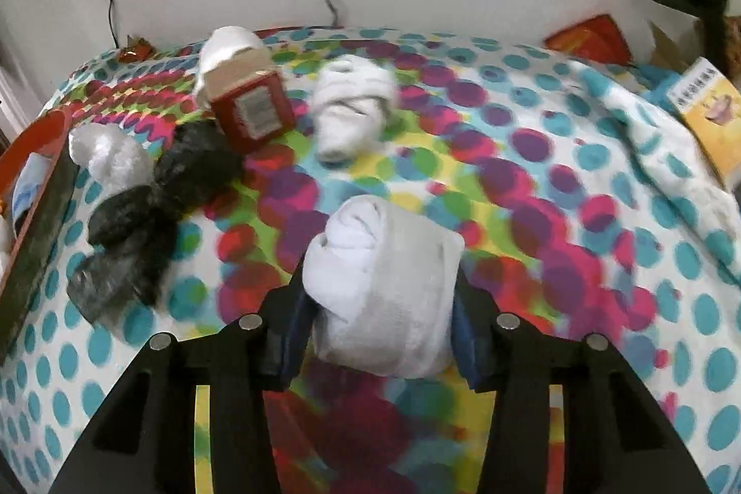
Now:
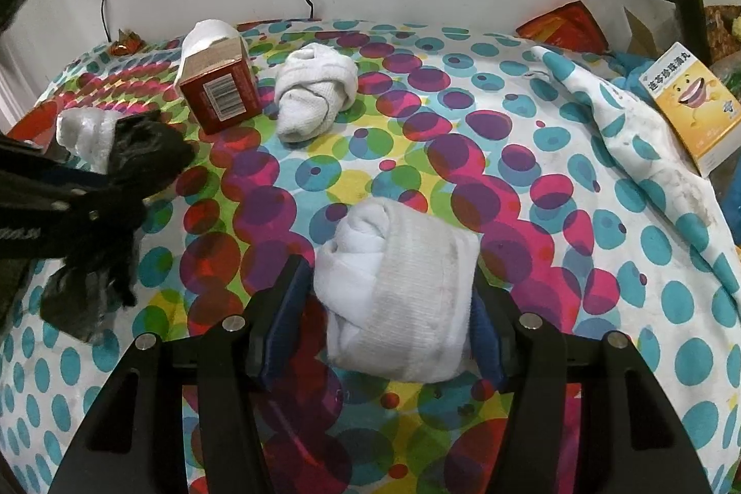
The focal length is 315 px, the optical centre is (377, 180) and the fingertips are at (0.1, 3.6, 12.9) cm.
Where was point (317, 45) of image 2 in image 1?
[352, 56]
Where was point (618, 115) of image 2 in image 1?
[653, 133]
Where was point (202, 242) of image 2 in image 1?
[239, 271]
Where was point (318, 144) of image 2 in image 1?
[360, 165]
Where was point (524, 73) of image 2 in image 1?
[558, 88]
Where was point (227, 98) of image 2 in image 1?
[261, 114]
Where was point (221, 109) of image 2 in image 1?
[254, 126]
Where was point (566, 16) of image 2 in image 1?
[594, 28]
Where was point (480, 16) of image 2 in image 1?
[509, 26]
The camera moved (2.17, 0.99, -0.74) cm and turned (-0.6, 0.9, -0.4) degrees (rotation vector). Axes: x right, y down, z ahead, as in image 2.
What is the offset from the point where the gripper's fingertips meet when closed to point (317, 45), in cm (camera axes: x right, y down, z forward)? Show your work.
Same point in image 1: (352, 56)
Lens distortion: too large to triangulate
Depth: about 18.6 cm
Right of the camera: about -3.9 cm
Down from the camera: about -8.7 cm
Offset = (right, down, depth) - fingertips = (-3.9, -8.7, 18.6) - (0.1, 3.6, 12.9) = (-4.0, -12.3, 5.7) cm
Between the fingers? no
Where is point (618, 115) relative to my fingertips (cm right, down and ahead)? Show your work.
Same point in image 1: (653, 133)
Lens distortion: too large to triangulate
Depth: about 14.1 cm
Right of the camera: about 13.9 cm
Down from the camera: about -3.8 cm
Offset = (right, down, depth) - fingertips = (13.9, -3.8, 14.1) - (0.1, 3.6, 12.9) = (13.8, -7.4, 1.2) cm
Between the fingers? no
